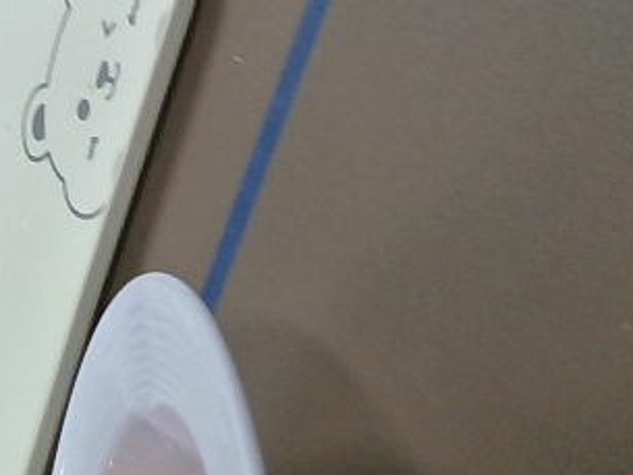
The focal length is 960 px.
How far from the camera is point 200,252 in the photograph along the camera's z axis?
1.057 ft

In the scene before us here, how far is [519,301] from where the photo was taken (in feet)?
0.751

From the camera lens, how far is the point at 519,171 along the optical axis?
0.232 metres

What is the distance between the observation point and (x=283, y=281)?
29.1 centimetres

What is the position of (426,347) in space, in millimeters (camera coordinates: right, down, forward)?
(27, 28, 247)

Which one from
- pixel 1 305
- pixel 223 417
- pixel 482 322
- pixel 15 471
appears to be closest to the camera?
pixel 223 417

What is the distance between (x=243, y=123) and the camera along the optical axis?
1.022 ft

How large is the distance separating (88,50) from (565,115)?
224 mm

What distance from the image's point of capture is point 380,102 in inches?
10.53

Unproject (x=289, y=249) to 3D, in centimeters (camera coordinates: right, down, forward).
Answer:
(-0.8, 0.4, 29.0)

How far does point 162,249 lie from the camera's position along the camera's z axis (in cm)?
34.0

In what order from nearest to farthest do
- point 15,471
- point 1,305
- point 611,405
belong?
1. point 611,405
2. point 15,471
3. point 1,305

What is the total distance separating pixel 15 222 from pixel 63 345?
0.258ft

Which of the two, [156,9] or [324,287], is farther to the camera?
[156,9]

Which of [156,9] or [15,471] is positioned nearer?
[156,9]

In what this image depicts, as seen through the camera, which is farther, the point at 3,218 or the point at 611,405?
the point at 3,218

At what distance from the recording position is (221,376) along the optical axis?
0.501ft

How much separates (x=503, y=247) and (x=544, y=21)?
53 mm

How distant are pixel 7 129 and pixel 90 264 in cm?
12.1

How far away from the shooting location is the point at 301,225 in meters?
0.287

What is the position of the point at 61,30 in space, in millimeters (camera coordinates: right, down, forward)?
(-110, -90, 406)

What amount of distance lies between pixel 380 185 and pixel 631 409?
90 mm

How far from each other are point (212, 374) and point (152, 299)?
0.047 meters
